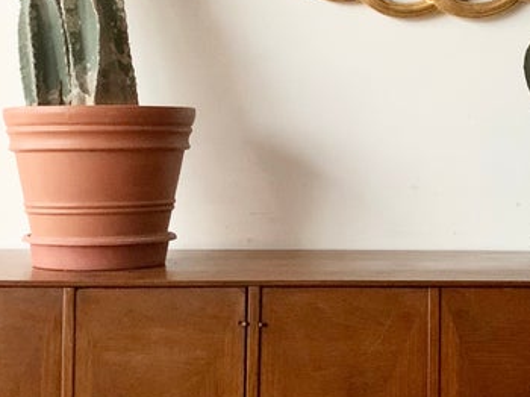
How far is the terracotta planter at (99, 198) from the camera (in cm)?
186.7
